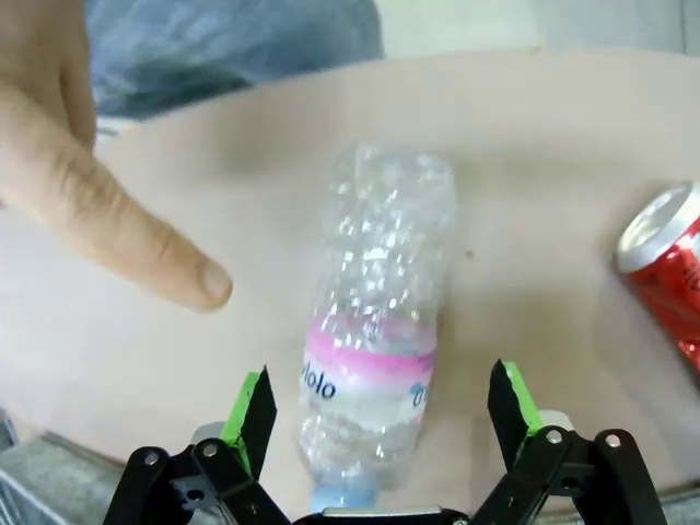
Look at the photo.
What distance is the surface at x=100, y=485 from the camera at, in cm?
That's 23.4 centimeters.
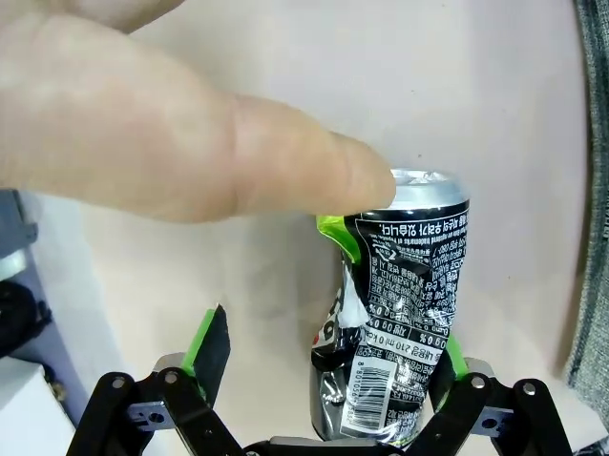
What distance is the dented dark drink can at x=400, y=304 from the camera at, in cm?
That's 10.6 centimeters.
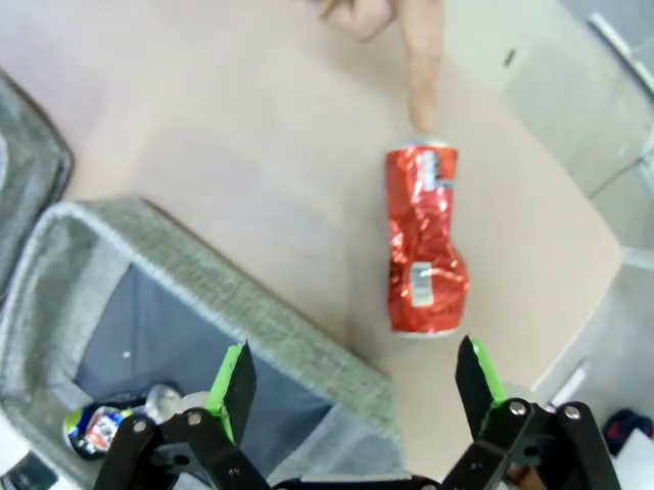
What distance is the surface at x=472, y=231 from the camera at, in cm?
That's 27.7 centimeters.
